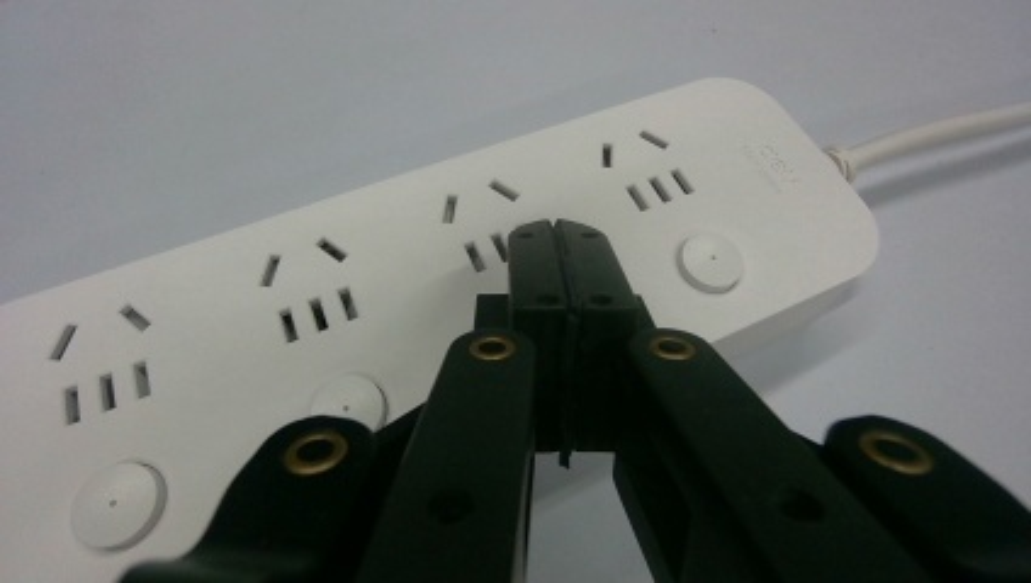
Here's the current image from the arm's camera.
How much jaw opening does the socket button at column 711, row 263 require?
1.5 centimetres
